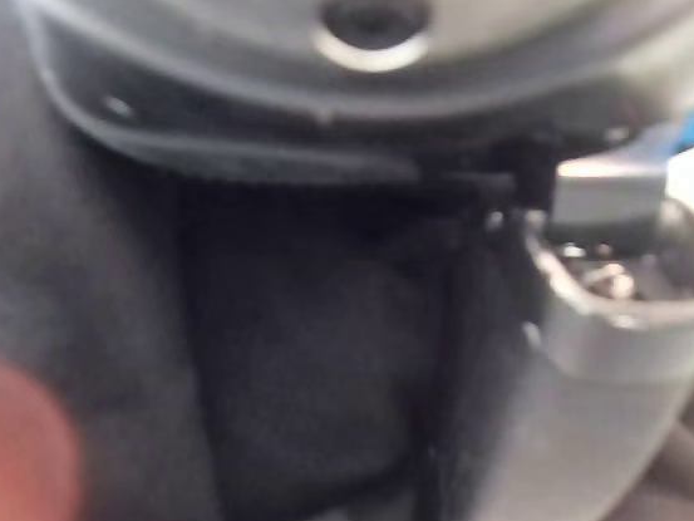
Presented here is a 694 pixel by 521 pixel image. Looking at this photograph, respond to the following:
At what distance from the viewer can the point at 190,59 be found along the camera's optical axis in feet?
0.136

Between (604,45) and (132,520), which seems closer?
(604,45)

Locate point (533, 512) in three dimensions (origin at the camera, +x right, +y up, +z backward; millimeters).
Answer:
(31, -42, -59)

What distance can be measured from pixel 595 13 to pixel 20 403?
0.278 feet

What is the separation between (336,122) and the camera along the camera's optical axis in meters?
0.044

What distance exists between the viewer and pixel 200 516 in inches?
2.40

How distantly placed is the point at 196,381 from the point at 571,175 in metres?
0.062

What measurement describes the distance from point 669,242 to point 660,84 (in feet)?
0.061

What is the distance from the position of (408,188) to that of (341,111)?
0.60 inches

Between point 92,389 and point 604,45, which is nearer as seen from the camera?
point 604,45

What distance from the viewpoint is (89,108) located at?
5.0 centimetres

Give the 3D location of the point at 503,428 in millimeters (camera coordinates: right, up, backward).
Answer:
(22, -24, -50)

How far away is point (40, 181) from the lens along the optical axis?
52 millimetres

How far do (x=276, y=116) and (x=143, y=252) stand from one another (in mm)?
30

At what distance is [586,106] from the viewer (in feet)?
0.131

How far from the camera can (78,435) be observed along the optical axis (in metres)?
0.056

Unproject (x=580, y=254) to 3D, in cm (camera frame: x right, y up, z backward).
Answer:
(2.9, 0.1, -4.4)

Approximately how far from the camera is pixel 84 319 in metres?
0.056

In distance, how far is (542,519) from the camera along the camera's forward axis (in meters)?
0.060

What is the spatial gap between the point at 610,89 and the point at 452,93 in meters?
0.017
